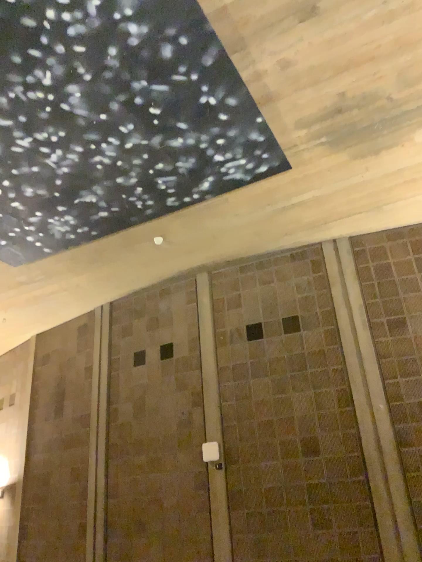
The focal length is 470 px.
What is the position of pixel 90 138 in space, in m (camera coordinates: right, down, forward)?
(-1.07, -1.22, 4.21)

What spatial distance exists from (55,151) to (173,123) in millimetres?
1141

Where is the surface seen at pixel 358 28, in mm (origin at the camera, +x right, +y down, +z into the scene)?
(1096, -1826, 3479)

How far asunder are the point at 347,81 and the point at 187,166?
1.69 metres

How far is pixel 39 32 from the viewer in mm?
3260

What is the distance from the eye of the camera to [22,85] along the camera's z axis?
3652mm

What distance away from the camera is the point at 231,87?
12.6 feet

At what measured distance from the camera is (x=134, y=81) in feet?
12.1

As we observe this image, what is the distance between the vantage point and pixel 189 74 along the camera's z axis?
3664mm

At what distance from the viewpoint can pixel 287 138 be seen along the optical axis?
14.7ft

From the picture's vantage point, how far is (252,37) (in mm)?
3486

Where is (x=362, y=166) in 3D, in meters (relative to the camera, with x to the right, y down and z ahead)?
(1.60, -1.14, 4.93)

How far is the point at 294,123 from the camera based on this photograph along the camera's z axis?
4297mm

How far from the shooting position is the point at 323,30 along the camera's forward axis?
3.47 meters
